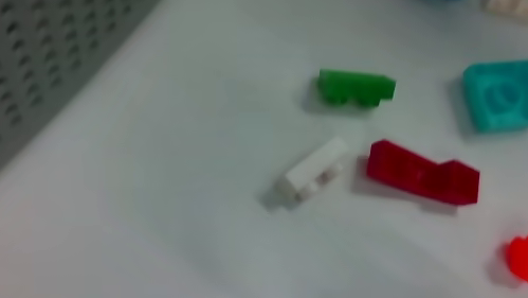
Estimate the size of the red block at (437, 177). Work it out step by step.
Actual span ~ 5.0 cm
Opposite edges: (368, 158), (478, 189)
Span in pixels = sqrt((478 - 368)**2 + (189 - 158)**2) = 114 px
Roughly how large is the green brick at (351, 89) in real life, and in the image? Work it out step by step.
Actual span ~ 3.4 cm
Opposite edges: (318, 86), (393, 94)
Span in pixels = sqrt((393 - 318)**2 + (94 - 86)**2) = 75 px
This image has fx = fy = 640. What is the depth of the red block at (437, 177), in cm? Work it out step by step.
Distance = focal length * actual span / span in pixels = 640 * 5.0 / 114 = 28.1 cm
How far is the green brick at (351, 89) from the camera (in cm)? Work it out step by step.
Distance = focal length * actual span / span in pixels = 640 * 3.4 / 75 = 29.0 cm
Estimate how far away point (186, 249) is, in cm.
26.6
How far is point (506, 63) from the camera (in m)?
0.310
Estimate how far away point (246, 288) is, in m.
0.264
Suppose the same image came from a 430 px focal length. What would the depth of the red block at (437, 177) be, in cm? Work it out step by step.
Distance = focal length * actual span / span in pixels = 430 * 5.0 / 114 = 18.9 cm
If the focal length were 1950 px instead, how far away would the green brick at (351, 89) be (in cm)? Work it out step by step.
Distance = focal length * actual span / span in pixels = 1950 * 3.4 / 75 = 88.4 cm
